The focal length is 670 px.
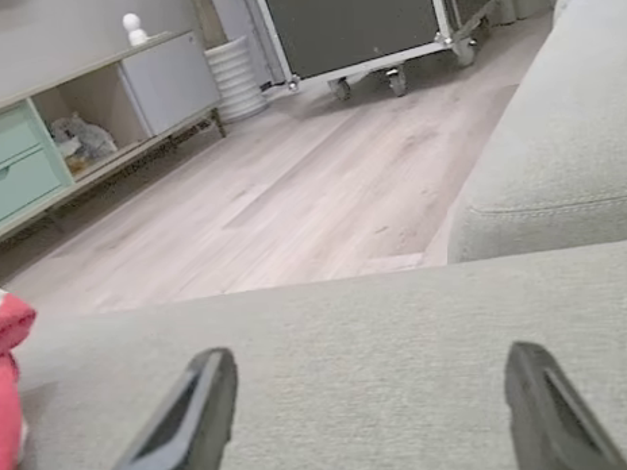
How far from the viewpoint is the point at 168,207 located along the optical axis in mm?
2380

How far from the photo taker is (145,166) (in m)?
3.199

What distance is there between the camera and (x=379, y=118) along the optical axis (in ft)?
8.080

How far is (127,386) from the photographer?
14.93 inches

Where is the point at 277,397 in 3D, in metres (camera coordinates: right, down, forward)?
(-0.017, 0.076, 0.305)

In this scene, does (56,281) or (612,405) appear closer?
(612,405)

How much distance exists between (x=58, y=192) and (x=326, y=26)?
3.837 feet

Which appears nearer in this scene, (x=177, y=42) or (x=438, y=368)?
(x=438, y=368)

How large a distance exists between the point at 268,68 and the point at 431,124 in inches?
78.91

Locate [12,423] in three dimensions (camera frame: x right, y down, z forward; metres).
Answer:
(-0.145, 0.091, 0.323)

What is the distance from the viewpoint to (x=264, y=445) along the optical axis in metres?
0.275

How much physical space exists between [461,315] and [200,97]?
282.3cm

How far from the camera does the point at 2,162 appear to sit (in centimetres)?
220.4

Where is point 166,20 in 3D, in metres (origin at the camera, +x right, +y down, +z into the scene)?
(-0.700, -1.022, 3.415)

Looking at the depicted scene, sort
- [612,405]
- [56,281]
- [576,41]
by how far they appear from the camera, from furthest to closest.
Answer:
[56,281]
[576,41]
[612,405]

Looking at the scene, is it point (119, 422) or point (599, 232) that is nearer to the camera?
point (119, 422)

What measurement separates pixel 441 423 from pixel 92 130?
2.691 metres

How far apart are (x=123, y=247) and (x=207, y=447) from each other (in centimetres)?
207.2

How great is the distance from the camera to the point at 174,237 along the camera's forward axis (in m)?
2.006

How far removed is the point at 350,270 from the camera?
4.416ft

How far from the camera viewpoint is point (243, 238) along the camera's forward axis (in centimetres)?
178.4

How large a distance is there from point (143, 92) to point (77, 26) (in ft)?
1.593

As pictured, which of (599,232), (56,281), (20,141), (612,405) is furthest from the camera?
(20,141)
